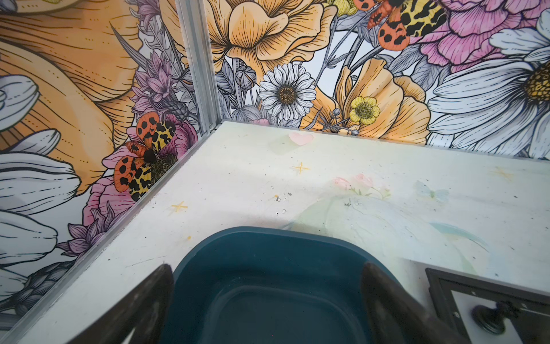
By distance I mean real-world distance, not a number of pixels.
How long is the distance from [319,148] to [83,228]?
1.261 feet

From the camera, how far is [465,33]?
0.305m

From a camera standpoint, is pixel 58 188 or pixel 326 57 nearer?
pixel 58 188

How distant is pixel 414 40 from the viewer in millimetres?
326

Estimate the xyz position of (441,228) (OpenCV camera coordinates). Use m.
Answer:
(0.217, 0.074, 0.242)

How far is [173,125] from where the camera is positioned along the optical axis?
0.398 metres

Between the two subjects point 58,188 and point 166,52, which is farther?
point 166,52

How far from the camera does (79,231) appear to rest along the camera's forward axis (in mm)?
256

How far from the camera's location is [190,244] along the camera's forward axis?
0.227m

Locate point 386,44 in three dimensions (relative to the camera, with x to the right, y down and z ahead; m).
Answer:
(0.210, -0.198, 0.340)

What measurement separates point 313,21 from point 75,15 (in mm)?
341

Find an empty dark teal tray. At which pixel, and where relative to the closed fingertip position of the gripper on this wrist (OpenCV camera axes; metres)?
(267, 230), offset (0.001, 0.001, 0.070)

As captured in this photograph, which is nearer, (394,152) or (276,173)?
(276,173)

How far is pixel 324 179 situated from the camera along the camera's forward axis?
31.3cm

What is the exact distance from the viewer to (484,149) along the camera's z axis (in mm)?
392

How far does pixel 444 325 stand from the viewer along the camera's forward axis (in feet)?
0.199

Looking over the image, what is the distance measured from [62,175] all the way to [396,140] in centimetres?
56.9

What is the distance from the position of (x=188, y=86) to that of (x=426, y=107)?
490 mm
